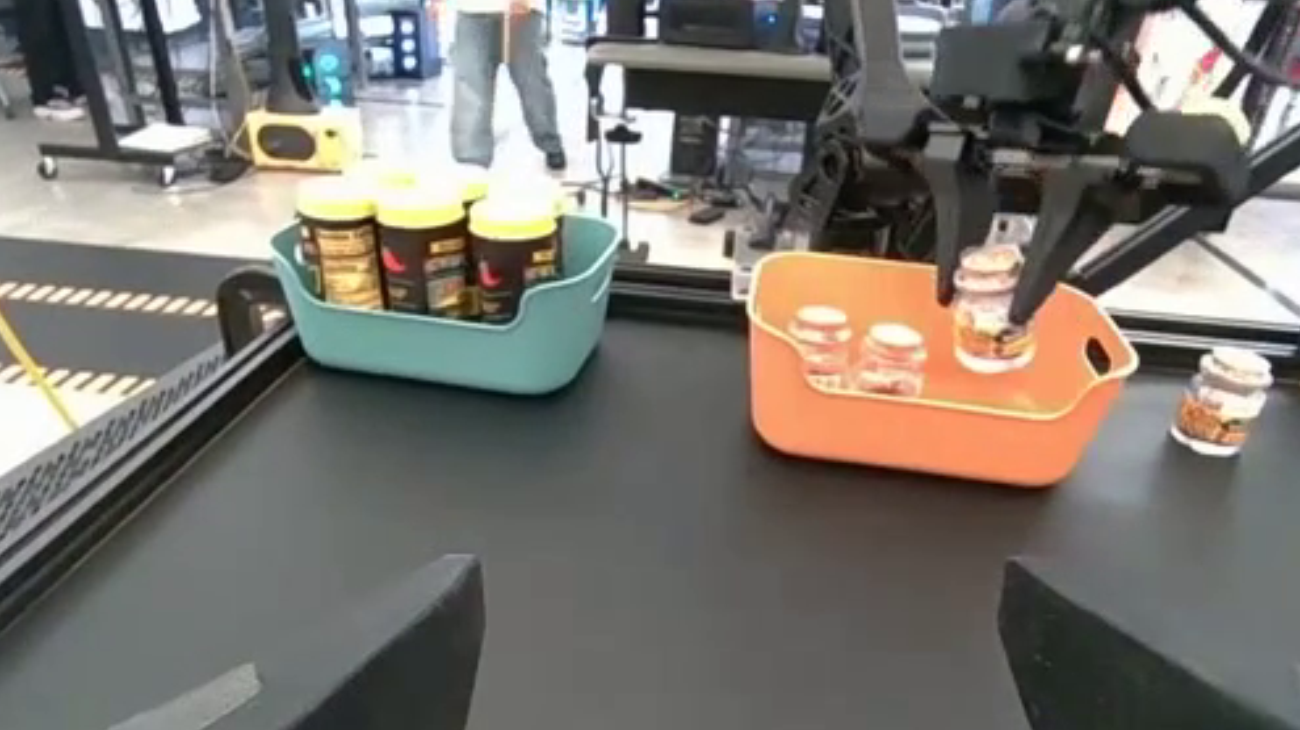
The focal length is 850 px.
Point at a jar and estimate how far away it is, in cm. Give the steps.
Pixel: (1225, 395)
Endpoints: (1199, 453), (1247, 350)
Apparent span = √((1247 − 1199)² + (453 − 350)²) = 114 px
Actual span ≈ 6.7 cm
Depth = focal length × actual span ÷ apparent span = 850 × 6.7 ÷ 114 = 50.0 cm
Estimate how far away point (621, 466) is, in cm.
47.5
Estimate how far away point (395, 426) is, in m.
0.50
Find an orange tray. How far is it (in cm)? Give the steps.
Pixel: (1004, 426)
Endpoints: (749, 345), (1118, 395)
Apparent span = √((1118 − 749)² + (395 − 345)²) = 372 px
Actual span ≈ 19.0 cm
Depth = focal length × actual span ÷ apparent span = 850 × 19.0 ÷ 372 = 43.4 cm
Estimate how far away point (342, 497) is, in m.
0.43
